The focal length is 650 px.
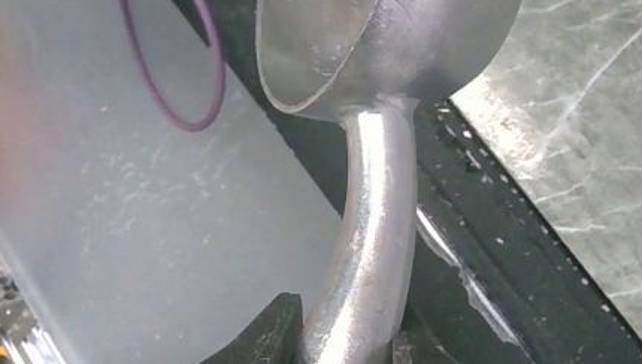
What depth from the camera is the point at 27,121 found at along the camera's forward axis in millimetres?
683

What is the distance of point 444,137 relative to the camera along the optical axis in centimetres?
43.9

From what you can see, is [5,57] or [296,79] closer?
[296,79]

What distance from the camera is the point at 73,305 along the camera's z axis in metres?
0.678

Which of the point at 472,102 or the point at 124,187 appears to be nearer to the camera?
the point at 472,102

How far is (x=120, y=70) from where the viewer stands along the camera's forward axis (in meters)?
0.601

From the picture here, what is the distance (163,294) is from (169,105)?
0.173 metres

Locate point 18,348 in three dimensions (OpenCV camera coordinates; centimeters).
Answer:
(-34.2, 19.0, 74.7)

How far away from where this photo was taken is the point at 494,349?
1.401ft

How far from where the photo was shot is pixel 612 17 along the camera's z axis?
1.231 feet

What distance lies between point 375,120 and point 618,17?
30.7cm

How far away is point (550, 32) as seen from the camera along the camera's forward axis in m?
0.395

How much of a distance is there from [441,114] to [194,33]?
8.90 inches

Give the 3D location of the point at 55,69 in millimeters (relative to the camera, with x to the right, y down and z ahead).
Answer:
(-254, -107, 650)

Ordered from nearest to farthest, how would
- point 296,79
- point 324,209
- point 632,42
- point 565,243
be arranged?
point 296,79 → point 632,42 → point 565,243 → point 324,209

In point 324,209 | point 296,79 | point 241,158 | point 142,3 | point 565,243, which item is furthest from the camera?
point 142,3

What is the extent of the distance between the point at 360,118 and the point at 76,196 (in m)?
0.579

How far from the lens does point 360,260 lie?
117 millimetres

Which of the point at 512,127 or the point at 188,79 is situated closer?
the point at 512,127

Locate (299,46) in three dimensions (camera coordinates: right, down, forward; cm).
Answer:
(-0.5, -3.4, 16.9)

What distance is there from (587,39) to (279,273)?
0.938ft

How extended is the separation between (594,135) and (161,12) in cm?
36.7

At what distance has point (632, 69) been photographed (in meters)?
0.372
